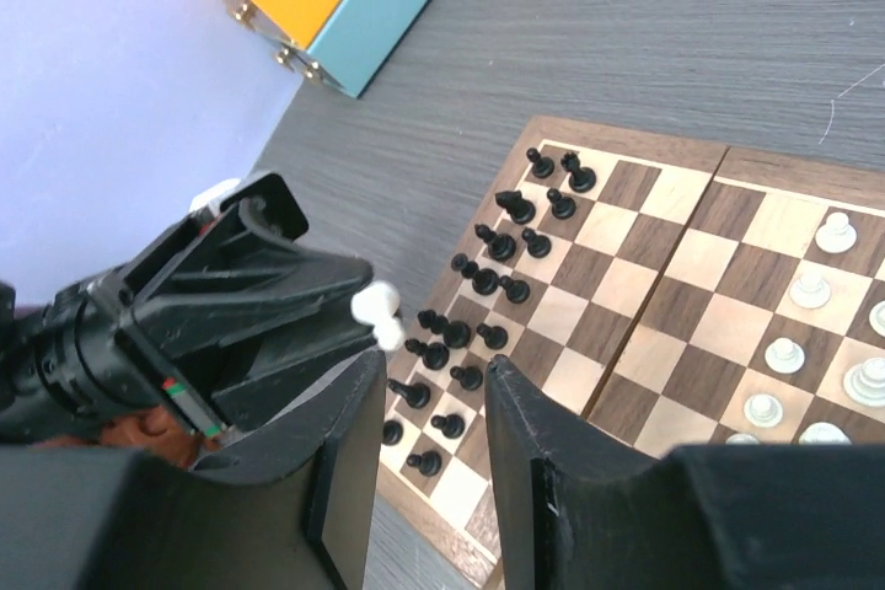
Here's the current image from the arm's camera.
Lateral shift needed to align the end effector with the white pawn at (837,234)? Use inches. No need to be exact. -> Right 8 inches
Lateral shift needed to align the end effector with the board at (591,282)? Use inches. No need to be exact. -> Right 4 inches
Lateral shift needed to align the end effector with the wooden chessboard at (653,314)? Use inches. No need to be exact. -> Right 5 inches
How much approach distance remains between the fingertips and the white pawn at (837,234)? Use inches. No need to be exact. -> 4 inches
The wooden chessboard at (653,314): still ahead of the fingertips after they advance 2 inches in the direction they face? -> Yes
